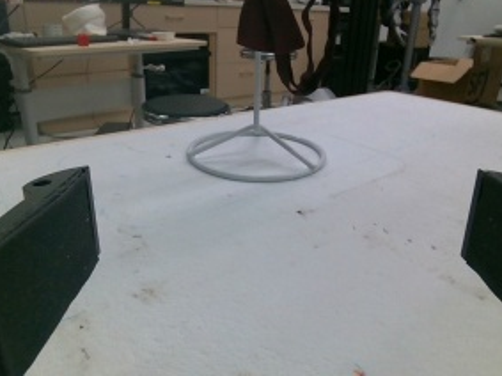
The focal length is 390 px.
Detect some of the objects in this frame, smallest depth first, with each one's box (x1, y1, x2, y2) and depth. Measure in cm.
white desk: [2, 39, 208, 144]; 126.4 cm
black round stool: [142, 94, 231, 124]; 132.5 cm
white cap: [62, 4, 106, 35]; 168.0 cm
wooden drawer cabinet: [133, 5, 216, 34]; 263.3 cm
wooden drawer cabinet: [218, 7, 241, 28]; 287.6 cm
wooden drawer cabinet: [213, 60, 255, 99]; 308.8 cm

